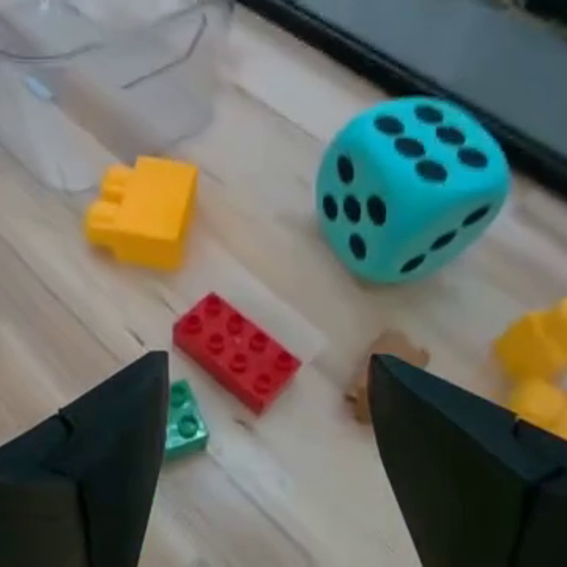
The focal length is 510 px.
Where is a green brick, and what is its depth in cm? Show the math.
Pixel: (185, 422)
Edge pixels: (187, 385), (187, 454)
Size in the image = 454 − 385 = 69 px
Physical size ≈ 3.3 cm
Depth = focal length × physical size / size in the image = 510 × 3.3 / 69 = 24.4 cm
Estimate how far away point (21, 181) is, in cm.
34.7
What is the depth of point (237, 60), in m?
0.449
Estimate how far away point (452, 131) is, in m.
0.288
